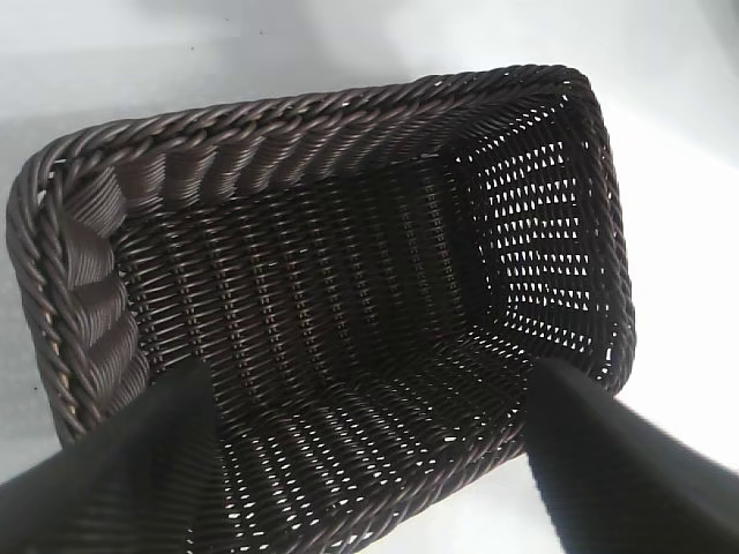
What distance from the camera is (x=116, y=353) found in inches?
9.86

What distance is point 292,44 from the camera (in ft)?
1.186

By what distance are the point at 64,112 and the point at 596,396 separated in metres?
0.298

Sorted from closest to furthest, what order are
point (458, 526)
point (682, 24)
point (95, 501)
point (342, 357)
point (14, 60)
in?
1. point (95, 501)
2. point (14, 60)
3. point (342, 357)
4. point (458, 526)
5. point (682, 24)

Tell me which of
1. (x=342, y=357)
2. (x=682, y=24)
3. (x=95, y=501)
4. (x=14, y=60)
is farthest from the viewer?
(x=682, y=24)

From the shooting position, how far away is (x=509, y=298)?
1.278 ft

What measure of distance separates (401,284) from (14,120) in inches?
8.86

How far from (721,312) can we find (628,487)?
578 millimetres

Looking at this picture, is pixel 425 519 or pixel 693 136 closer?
pixel 425 519

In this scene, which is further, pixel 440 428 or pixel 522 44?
pixel 522 44

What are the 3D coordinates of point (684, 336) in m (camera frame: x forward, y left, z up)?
(0.552, -0.283, -0.069)

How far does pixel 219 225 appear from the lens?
32.4 centimetres

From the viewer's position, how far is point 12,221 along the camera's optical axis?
0.649 feet

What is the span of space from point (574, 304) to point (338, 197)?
151mm

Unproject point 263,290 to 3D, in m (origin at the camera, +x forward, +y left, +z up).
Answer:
(0.334, 0.063, -0.016)

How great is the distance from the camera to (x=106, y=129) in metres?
0.210

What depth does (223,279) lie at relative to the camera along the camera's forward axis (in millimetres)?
324

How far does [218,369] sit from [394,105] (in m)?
0.168

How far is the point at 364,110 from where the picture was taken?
25.9 cm

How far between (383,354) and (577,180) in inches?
6.01

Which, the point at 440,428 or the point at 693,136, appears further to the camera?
the point at 693,136

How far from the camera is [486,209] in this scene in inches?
15.20

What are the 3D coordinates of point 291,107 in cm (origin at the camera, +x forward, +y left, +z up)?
(24.2, 3.5, 6.3)
